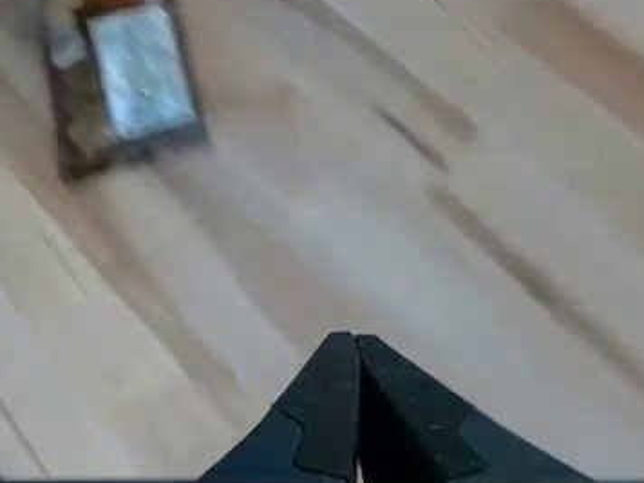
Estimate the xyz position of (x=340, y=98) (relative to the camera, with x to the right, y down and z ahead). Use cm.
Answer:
(0.9, -7.0, 29.0)

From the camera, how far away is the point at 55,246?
28.8cm

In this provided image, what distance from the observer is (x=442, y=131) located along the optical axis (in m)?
0.280

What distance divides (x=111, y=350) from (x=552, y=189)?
0.217m

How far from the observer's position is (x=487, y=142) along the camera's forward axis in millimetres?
276

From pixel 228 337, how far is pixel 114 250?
7.3 centimetres

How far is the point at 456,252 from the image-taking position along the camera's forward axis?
10.44 inches

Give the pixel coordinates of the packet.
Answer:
(118, 75)

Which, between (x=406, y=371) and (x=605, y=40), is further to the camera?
(x=605, y=40)

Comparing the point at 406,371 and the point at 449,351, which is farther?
the point at 449,351

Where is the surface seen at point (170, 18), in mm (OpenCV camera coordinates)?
(-81, -119, 313)

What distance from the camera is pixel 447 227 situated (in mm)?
269

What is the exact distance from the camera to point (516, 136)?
0.903 feet

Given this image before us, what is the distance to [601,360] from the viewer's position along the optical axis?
9.73 inches

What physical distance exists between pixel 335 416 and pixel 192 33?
0.281m

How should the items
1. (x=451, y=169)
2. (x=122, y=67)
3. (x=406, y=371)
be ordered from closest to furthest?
(x=406, y=371)
(x=451, y=169)
(x=122, y=67)

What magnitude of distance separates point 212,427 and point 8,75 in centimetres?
22.3

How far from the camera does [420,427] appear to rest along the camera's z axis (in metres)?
0.068
